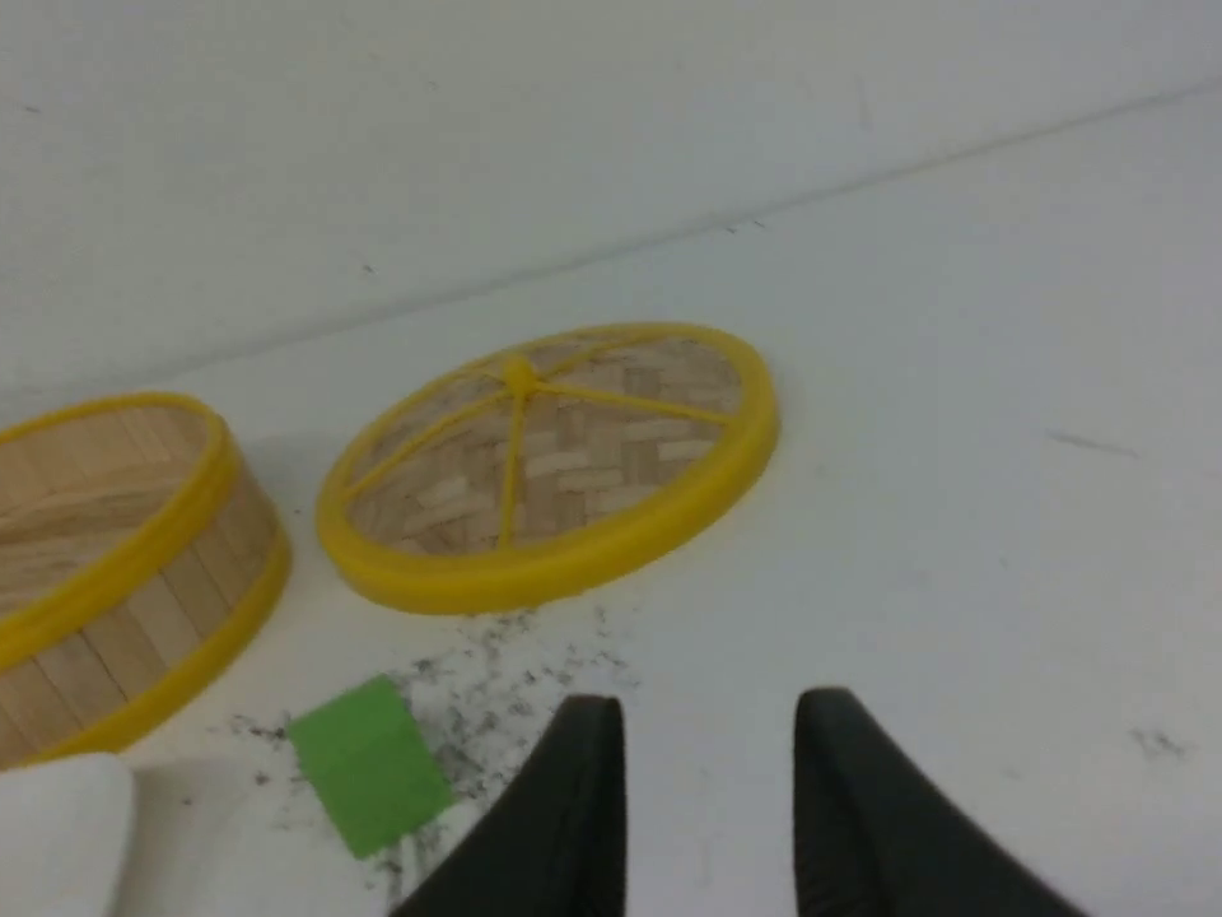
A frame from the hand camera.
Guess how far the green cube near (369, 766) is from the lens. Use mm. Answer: around 352 millimetres
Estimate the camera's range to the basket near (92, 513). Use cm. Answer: around 57.1 centimetres
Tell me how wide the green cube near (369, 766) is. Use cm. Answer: around 3.4 centimetres
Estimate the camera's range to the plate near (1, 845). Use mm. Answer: around 398 millimetres
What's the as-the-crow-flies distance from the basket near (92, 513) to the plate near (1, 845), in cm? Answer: around 21.1 centimetres
